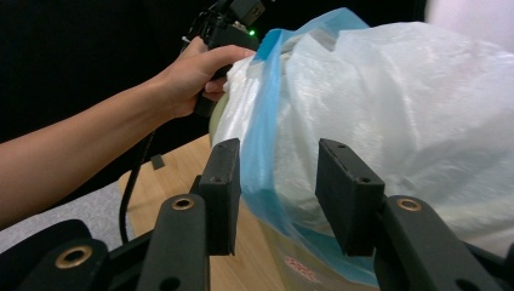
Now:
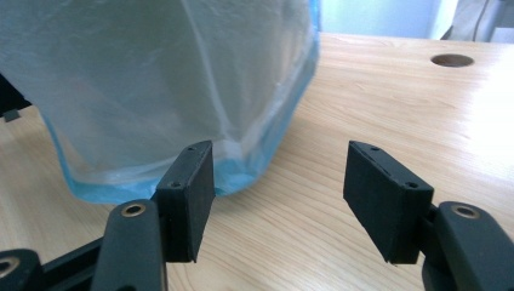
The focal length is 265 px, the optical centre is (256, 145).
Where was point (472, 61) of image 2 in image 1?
out of view
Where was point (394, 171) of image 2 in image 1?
on the gripper
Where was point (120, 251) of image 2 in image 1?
on the gripper
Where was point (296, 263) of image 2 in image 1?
out of view
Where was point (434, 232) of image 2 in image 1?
on the gripper
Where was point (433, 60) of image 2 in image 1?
out of view
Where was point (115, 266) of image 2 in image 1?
on the gripper
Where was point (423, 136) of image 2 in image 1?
out of view
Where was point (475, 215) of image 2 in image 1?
on the gripper
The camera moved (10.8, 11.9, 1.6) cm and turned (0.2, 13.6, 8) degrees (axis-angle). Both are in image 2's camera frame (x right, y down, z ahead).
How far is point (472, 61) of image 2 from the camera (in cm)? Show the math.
In image 1: out of view, so can't triangulate
Depth ≈ 35.9 cm
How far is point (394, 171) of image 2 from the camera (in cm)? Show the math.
In image 1: it moves with the camera, so can't triangulate
Depth ≈ 7.7 cm
